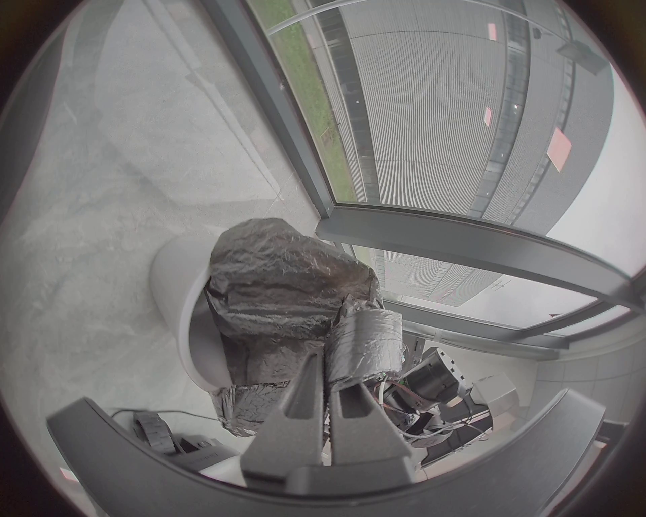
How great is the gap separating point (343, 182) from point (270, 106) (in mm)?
374

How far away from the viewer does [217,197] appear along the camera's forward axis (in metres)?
0.34

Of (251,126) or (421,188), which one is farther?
(421,188)

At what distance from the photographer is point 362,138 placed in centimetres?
45.0

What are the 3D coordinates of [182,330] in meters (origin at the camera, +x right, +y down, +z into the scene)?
(-0.121, 0.061, 0.119)

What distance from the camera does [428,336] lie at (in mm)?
1754

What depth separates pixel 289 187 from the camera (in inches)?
21.43

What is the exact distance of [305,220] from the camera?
66.7cm

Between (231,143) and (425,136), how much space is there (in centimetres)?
49.2

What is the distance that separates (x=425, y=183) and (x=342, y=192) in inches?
12.61

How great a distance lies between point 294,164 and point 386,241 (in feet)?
1.36

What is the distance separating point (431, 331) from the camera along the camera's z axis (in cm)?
175.0

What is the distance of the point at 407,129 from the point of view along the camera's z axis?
0.37m

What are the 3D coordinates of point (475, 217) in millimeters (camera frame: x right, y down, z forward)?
(584, -162, 519)

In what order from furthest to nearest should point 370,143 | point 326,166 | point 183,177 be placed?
1. point 326,166
2. point 370,143
3. point 183,177

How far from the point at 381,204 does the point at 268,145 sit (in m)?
0.47

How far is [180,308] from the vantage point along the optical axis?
124 millimetres

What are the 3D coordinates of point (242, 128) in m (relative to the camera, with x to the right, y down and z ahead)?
(-0.195, -0.321, 0.340)

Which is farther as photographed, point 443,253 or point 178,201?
point 443,253

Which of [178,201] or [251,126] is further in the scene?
[251,126]

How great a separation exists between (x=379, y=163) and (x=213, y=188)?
0.48m

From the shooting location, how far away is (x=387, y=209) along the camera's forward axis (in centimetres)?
66.5

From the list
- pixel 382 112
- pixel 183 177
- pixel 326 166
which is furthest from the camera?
pixel 326 166
